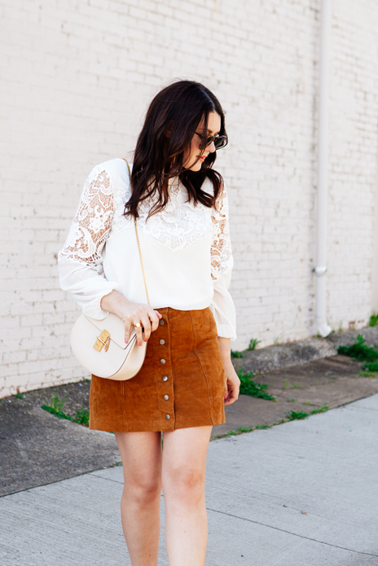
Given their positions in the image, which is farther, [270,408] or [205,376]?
[270,408]

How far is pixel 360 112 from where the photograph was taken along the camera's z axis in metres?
9.06

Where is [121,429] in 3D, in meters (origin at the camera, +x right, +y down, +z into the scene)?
(-0.22, 0.47, 2.40)

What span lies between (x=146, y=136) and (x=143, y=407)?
0.89m

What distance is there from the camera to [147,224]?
244cm

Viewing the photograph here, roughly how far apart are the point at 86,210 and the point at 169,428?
0.76 m

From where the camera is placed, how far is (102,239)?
248 centimetres

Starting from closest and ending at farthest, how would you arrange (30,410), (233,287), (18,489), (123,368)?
(123,368) < (18,489) < (30,410) < (233,287)

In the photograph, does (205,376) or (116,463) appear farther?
(116,463)

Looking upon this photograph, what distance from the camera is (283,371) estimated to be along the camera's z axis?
7.42 meters

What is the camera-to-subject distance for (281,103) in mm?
7919

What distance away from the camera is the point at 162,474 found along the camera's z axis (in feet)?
7.85

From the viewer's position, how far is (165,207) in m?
2.48

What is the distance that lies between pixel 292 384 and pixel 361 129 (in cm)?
373

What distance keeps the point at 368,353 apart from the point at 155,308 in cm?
619

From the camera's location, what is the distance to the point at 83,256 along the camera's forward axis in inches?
96.7

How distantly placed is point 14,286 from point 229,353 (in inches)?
121

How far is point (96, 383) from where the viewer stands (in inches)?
98.6

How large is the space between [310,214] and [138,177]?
6.15m

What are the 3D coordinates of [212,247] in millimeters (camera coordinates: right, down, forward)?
(83, -128, 2698)

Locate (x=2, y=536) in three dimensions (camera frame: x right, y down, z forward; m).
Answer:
(-0.85, 1.15, 3.34)

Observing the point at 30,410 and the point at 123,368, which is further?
the point at 30,410

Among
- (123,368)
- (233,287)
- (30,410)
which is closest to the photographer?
(123,368)
